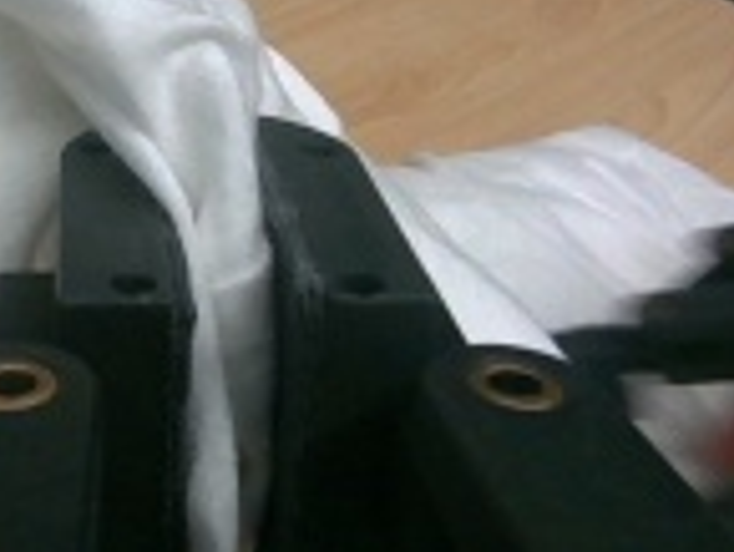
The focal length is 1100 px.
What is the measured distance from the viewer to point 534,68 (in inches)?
19.14

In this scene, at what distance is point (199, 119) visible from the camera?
0.096 metres

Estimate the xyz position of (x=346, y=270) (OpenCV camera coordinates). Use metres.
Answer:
(-0.002, 0.000, 0.084)

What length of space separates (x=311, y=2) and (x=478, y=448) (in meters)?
0.441

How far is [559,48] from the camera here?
502 millimetres

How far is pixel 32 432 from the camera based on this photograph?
0.215 feet

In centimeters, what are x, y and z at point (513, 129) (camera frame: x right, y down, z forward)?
(5.4, -5.8, 45.0)

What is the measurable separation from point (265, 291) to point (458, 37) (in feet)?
1.368

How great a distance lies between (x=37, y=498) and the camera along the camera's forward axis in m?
0.061

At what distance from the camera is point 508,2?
52.3 centimetres

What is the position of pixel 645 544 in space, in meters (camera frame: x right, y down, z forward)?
(0.014, 0.014, 0.064)

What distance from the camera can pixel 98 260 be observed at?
3.18 inches

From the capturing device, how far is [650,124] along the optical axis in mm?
474

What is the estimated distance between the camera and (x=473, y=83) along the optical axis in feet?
1.535
